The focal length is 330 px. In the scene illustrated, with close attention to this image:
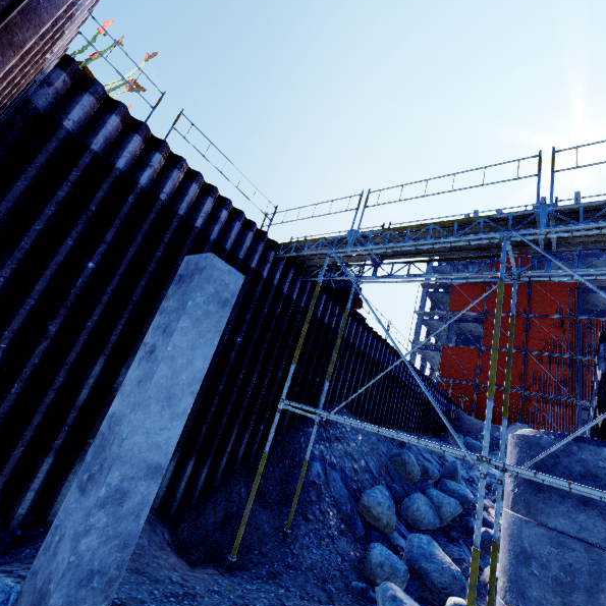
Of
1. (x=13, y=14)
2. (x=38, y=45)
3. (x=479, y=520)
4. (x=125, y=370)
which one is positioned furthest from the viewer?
(x=125, y=370)

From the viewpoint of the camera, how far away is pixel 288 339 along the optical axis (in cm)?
1066

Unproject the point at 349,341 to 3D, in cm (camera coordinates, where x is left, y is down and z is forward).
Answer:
(-193, 157, 1349)

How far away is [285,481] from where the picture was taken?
9398 mm

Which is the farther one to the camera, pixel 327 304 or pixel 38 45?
pixel 327 304

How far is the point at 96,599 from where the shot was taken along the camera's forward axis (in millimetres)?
3217

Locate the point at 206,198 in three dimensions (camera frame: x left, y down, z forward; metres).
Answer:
(2.45, -2.67, 8.20)

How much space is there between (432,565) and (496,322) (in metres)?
5.57

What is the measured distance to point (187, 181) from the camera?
7.86 metres

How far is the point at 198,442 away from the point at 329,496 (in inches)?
158

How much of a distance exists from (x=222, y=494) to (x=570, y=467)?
24.8ft

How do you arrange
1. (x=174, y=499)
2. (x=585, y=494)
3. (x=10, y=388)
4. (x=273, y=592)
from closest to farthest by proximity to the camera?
(x=585, y=494) → (x=10, y=388) → (x=273, y=592) → (x=174, y=499)

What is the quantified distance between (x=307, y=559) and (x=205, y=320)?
6237 mm

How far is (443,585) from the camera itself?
688 cm

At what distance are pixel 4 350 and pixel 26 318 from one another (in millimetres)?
589

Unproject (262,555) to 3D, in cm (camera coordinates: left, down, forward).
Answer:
(86, 529, 701)

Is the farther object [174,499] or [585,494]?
[174,499]

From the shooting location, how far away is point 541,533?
576cm

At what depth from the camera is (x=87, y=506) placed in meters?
3.23

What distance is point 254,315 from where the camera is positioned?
9644 mm

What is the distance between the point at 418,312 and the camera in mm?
40946

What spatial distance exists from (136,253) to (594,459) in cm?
940

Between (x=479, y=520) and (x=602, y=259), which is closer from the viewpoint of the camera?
(x=479, y=520)
